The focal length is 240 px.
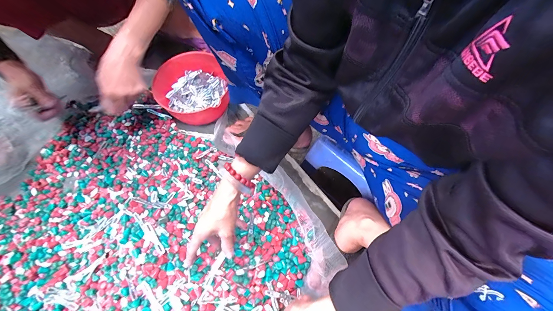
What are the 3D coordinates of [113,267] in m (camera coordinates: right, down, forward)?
(-0.302, 0.208, 0.450)

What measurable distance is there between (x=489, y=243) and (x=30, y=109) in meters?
0.68

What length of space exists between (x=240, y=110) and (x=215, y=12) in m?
0.35

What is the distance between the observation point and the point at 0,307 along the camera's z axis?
452 mm

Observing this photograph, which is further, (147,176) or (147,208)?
(147,176)

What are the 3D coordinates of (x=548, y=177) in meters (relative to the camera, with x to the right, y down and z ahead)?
(0.163, 0.013, 0.144)

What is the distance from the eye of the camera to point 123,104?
1.594 feet

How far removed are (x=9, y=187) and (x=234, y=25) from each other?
615 mm

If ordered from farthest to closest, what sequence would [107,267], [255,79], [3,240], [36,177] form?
[36,177] → [3,240] → [107,267] → [255,79]

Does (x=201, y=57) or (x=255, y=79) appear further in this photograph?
(x=201, y=57)

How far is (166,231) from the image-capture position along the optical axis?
0.48 meters

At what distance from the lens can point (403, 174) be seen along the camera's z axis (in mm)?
377

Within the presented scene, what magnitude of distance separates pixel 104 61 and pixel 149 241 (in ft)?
1.13

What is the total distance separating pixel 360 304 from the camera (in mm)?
285

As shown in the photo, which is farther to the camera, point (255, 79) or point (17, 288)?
point (17, 288)

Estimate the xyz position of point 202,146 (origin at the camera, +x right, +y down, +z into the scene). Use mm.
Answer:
(-185, -24, 606)

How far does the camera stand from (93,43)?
612 millimetres

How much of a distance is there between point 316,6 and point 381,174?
0.916ft

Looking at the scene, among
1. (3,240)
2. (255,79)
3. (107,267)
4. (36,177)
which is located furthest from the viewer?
(36,177)

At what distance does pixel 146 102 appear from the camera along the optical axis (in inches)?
25.30

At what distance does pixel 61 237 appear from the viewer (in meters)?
0.50

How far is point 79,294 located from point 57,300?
0.150 ft

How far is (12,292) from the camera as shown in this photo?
1.510 ft
